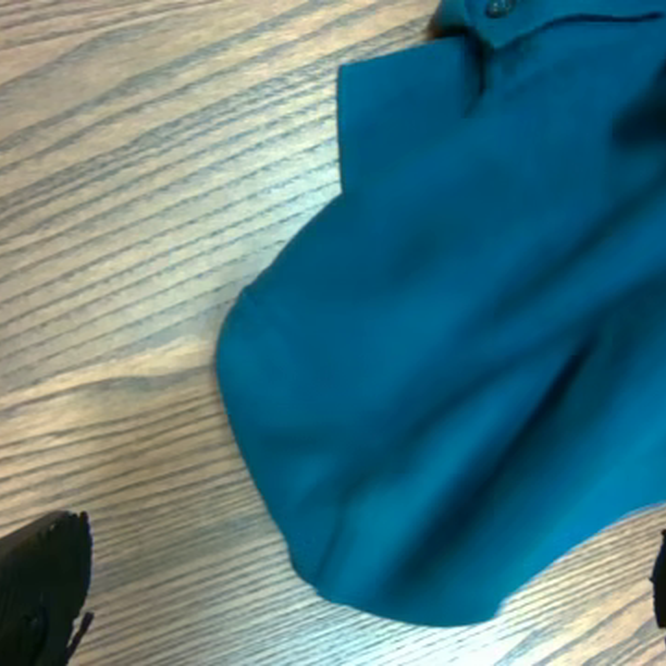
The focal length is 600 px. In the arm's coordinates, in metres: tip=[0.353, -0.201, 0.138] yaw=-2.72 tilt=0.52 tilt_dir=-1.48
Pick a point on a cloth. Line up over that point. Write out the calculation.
Cloth: pixel (624, 160)
Spot straight below the gripper: (310, 435)
Error right in the image ≈ 0.126 m
Error up in the image ≈ 0.110 m
Image right, in the arm's axes = (cos(yaw), sin(yaw)) = (cos(-2.72), sin(-2.72)) = (-0.912, -0.409)
Image up, in the arm's axes = (-sin(yaw), cos(yaw)) = (0.409, -0.912)
Move = error right * image right + error up * image up = 0.126 * (-0.912, -0.409) + 0.110 * (0.409, -0.912) = (-0.070, -0.152) m
New position = tip + move = (0.353, -0.201) + (-0.070, -0.152) = (0.283, -0.353) m
Distance to move = sqrt((-0.070)^2 + (-0.152)^2) = 0.167 m
Lined up before moving (within 0.02 m)? 0.167 >= 0.02, so no
